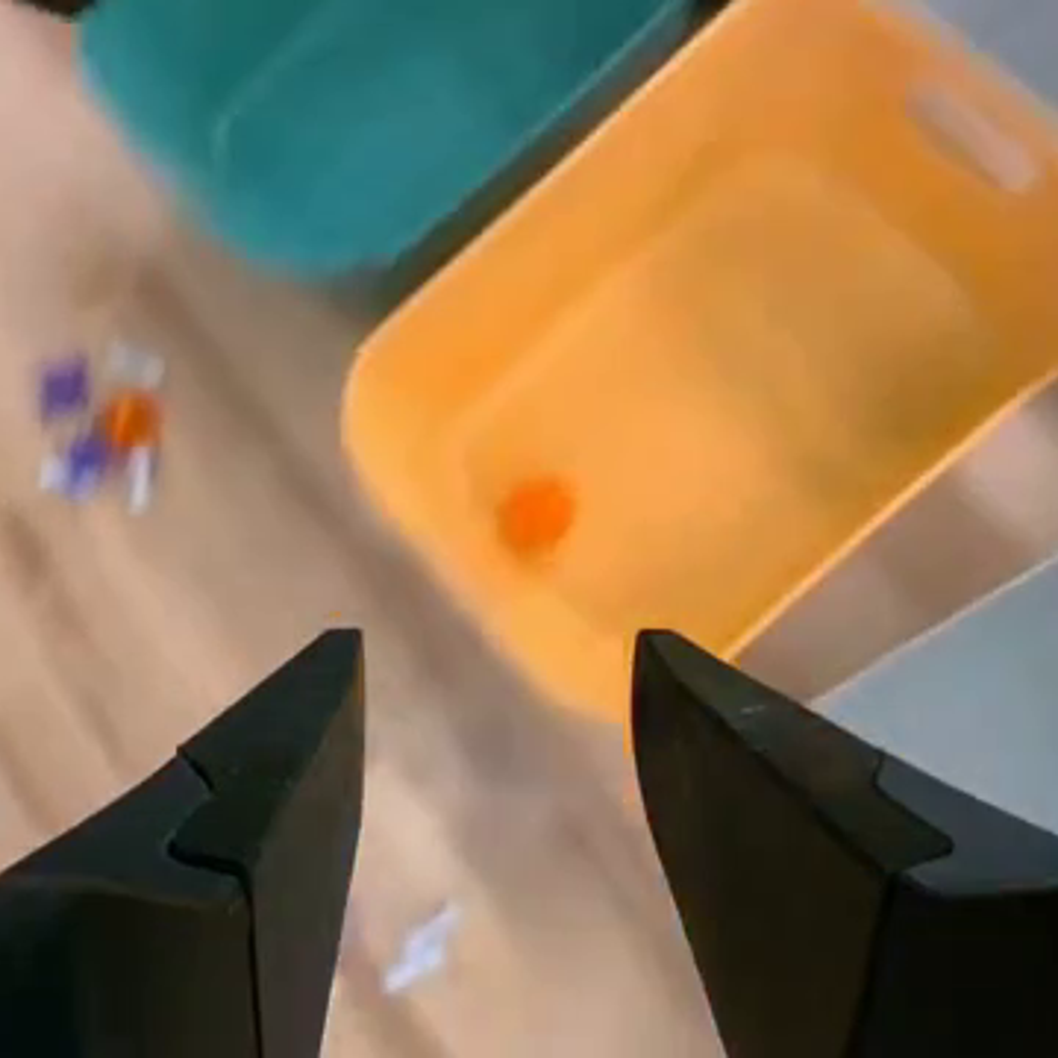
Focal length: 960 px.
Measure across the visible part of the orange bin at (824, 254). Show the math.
Actual size ≈ 20.8 cm
Edges: (454, 593), (1016, 92)
Size in the image = √((1016 − 454)² + (593 − 92)²) = 753 px
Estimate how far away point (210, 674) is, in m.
0.368
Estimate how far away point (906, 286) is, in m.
0.326
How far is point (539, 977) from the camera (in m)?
0.328
